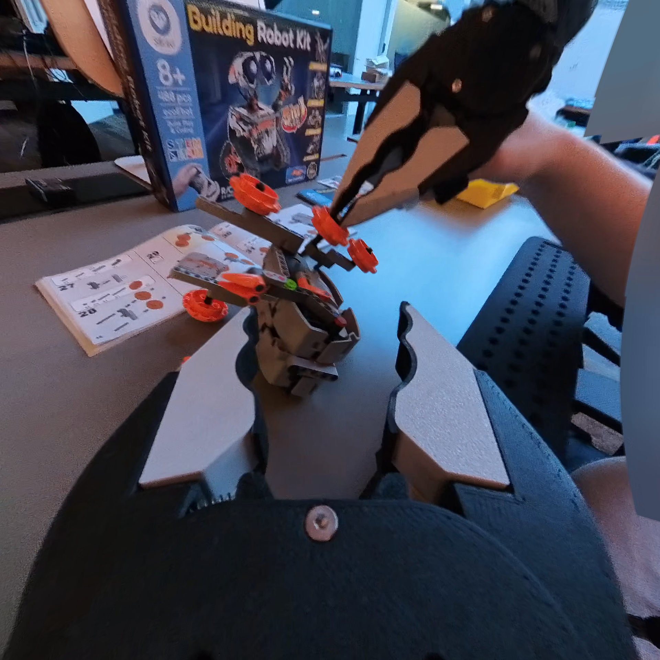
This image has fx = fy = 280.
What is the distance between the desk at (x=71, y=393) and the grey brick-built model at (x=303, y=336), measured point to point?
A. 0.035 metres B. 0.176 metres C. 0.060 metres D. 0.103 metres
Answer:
B
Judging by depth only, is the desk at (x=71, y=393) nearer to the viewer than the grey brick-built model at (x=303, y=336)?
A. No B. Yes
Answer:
A
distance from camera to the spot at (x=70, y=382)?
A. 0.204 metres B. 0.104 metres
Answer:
A
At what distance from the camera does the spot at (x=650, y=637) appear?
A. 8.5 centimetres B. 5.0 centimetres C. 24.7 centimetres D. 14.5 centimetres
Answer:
D
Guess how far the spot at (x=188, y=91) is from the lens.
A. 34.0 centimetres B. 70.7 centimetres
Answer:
A
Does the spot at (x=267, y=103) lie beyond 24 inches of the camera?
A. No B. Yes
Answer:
A
